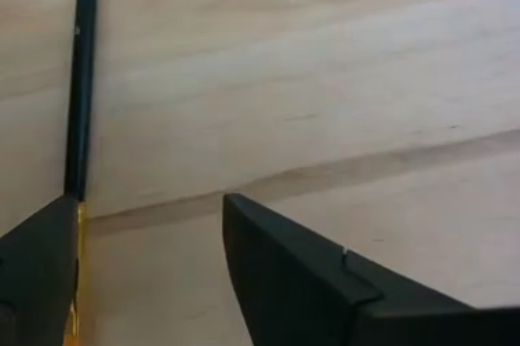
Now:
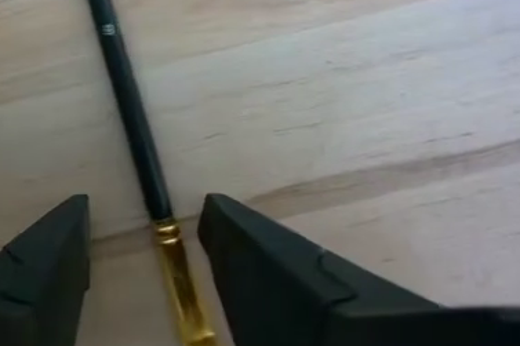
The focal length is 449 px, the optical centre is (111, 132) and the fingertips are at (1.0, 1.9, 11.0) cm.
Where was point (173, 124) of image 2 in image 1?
[184, 113]
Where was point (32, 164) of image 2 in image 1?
[58, 146]
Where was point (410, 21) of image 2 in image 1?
[401, 23]
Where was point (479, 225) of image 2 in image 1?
[463, 209]
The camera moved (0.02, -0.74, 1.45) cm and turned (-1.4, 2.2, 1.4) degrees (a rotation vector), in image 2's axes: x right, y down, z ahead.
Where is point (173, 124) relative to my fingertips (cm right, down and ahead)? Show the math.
Same point in image 1: (184, 113)
Lens distortion: small
Without the rotation = (184, 113) rotated by (1.4, -2.2, -1.4) degrees = (166, 101)
Disparity in y = 101 − 124 = -23 px
Pixels from centre = 101 − 132 = -31 px
Depth = (focal length × move down − pixels from centre × move ahead) ÷ disparity = (449 × (-0.74) − (-31) × 1.45) ÷ (-23) = (-332.26 − (-44.95)) ÷ (-23) = -287.31 ÷ (-23) = 12.5 cm
Right of the camera = (x − centre x) × depth ÷ focal length = (173 − 111) × 12.5 ÷ 449 = 1.7 cm
Down from the camera = (y − centre y) × depth ÷ focal length = (124 − 132) × 12.5 ÷ 449 = -0.2 cm
Offset = (right, down, depth) − fingertips = (1.7, -0.2, 12.5) − (1.0, 1.9, 11.0) = (0.7, -2.1, 1.5) cm
Between the fingers? no
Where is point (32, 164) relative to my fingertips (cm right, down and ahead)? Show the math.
Same point in image 1: (58, 146)
Lens distortion: small
Without the rotation = (58, 146) rotated by (1.4, -2.2, -1.4) degrees = (41, 137)
Disparity in y = 137 − 164 = -27 px
Pixels from centre = 137 − 132 = 5 px
Depth = (focal length × move down − pixels from centre × move ahead) ÷ disparity = (449 × (-0.74) − 5 × 1.45) ÷ (-27) = (-332.26 − 7.25) ÷ (-27) = -339.51 ÷ (-27) = 12.6 cm
Right of the camera = (x − centre x) × depth ÷ focal length = (32 − 111) × 12.6 ÷ 449 = -2.2 cm
Down from the camera = (y − centre y) × depth ÷ focal length = (164 − 132) × 12.6 ÷ 449 = 0.9 cm
Offset = (right, down, depth) − fingertips = (-2.2, 0.9, 12.6) − (1.0, 1.9, 11.0) = (-3.2, -1.0, 1.6) cm
Between the fingers? no
